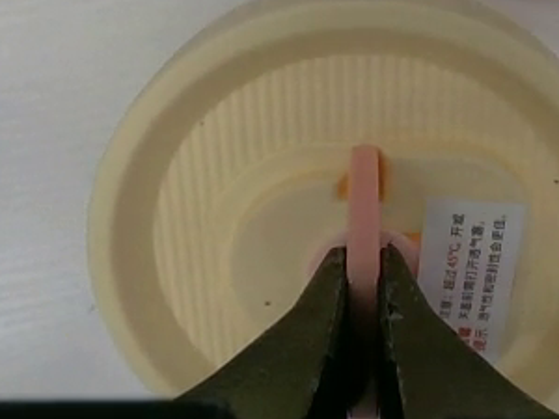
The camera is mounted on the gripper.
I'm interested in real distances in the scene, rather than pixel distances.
Input: how far is it the spot at column 278, row 237 to the spot at column 148, row 6
Round it.
Output: roughly 0.15 m
Input: How far apart, point to point, are the spot at column 192, row 304 and the spot at column 202, row 75? Round it.
Output: roughly 0.05 m
Input: Estimate depth: the spot at column 340, row 148. Round it.
Output: roughly 0.15 m
Input: What's the z-distance of the spot at column 202, row 75 from the camera? Round it.
Output: roughly 0.14 m
